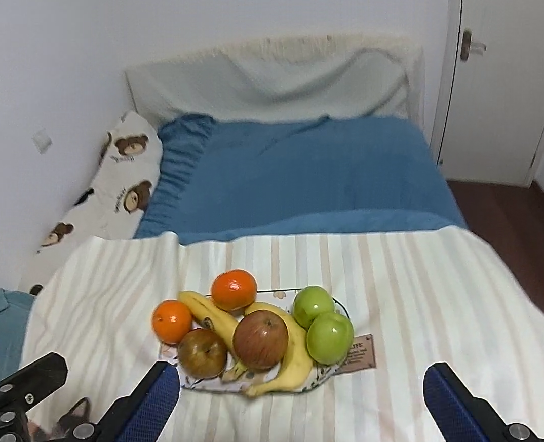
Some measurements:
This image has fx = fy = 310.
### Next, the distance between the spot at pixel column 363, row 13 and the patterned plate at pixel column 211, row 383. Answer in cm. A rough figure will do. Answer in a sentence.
The distance separating the spot at pixel column 363, row 13 and the patterned plate at pixel column 211, row 383 is roughly 161 centimeters.

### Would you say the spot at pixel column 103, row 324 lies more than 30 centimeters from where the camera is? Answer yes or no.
Yes.

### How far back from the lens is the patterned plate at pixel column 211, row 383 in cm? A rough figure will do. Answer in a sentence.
From where the picture was taken, the patterned plate at pixel column 211, row 383 is about 35 centimeters away.

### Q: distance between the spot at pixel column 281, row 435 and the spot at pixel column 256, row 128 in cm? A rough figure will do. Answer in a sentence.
Taking depth into account, the spot at pixel column 281, row 435 and the spot at pixel column 256, row 128 are 145 centimeters apart.

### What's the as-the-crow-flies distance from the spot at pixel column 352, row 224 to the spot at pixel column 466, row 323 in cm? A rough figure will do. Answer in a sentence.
Going straight from the spot at pixel column 352, row 224 to the spot at pixel column 466, row 323 covers 27 centimeters.

